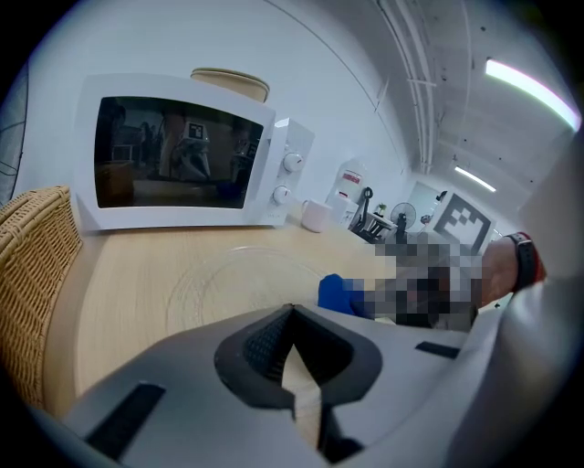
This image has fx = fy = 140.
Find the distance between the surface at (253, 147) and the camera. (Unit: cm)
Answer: 22 cm
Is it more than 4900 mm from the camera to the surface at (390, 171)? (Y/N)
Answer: N
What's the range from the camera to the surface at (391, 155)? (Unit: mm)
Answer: 2094 mm
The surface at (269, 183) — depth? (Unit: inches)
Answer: 10 in
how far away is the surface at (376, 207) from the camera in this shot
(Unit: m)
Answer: 2.77 m
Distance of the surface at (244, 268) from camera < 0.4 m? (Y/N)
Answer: Y
